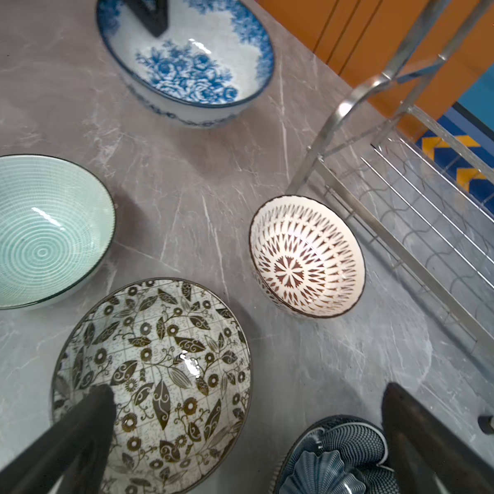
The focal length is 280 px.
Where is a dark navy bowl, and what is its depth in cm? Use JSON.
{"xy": [337, 457], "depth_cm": 21.2}
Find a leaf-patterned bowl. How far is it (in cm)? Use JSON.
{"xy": [157, 380], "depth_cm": 21.4}
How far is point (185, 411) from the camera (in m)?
0.206
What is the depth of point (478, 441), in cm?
28.1
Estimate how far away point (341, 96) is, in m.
0.531
